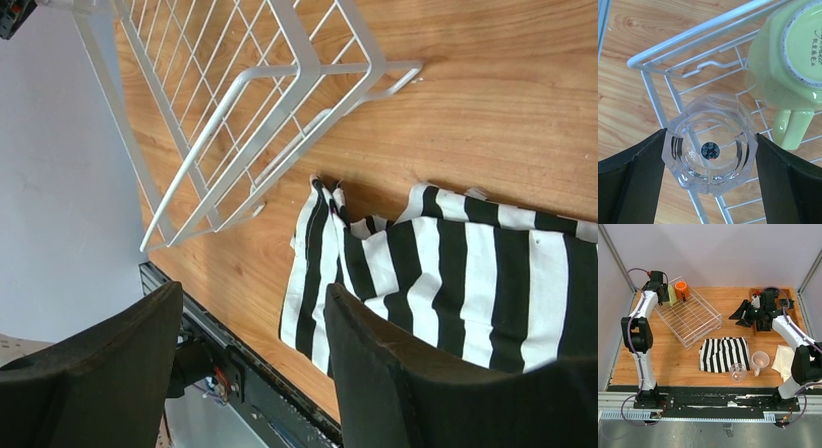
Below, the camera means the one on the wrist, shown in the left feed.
the cloth located at (455,284) approach depth from the fingertips: 2.6 in
the cloth located at (455,284) left or right of hand: right
